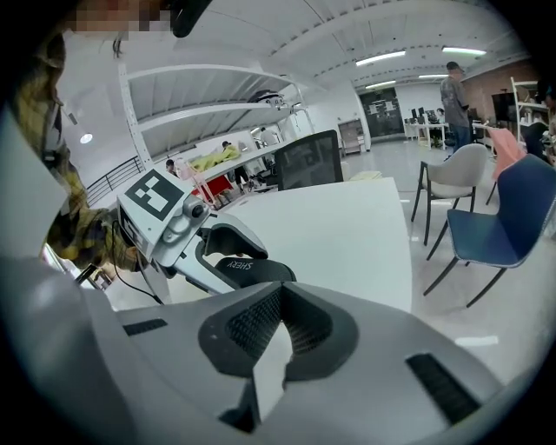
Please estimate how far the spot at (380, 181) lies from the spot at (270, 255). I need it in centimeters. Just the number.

41.2

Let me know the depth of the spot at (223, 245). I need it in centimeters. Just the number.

21.1

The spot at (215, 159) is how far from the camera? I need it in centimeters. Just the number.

84.7

